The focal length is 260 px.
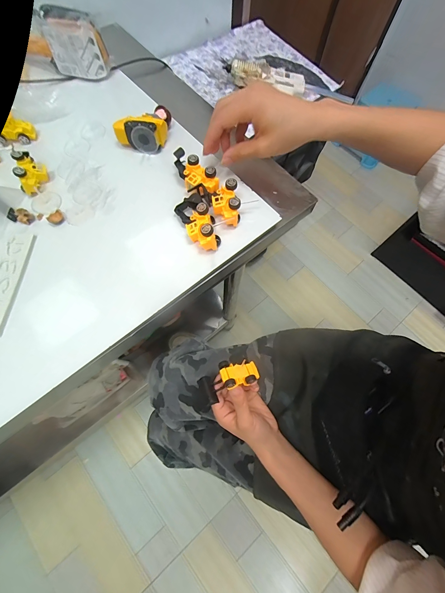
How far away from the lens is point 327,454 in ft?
1.32

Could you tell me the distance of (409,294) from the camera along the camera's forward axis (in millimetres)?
1135

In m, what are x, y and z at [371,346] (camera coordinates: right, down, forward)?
(0.273, 0.091, 0.475)

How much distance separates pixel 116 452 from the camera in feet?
2.98

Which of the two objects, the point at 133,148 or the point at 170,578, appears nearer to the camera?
the point at 133,148

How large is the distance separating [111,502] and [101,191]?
998 millimetres

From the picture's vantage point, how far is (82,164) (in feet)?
1.25

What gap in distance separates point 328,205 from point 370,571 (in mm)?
1292

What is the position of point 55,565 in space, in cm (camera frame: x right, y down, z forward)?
(-51.5, 82.8, 79.8)

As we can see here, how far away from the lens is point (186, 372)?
0.43 m

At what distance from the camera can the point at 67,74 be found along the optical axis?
1.466 feet

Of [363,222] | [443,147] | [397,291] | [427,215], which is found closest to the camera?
[443,147]

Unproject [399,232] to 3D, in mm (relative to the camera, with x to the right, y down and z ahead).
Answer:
(745, -268, 1091)

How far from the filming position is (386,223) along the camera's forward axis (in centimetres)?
128.8

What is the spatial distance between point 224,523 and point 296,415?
72.8cm

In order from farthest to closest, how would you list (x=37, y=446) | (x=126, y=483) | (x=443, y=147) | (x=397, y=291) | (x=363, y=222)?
(x=363, y=222) > (x=397, y=291) > (x=126, y=483) > (x=37, y=446) > (x=443, y=147)

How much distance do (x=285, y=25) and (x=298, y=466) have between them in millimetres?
1837

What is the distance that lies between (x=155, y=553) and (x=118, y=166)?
1.11m

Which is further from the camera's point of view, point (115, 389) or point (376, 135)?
point (115, 389)

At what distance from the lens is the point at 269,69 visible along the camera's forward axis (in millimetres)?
597

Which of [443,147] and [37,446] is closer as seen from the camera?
[443,147]

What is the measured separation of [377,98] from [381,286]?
893mm

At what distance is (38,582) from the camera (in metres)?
0.77
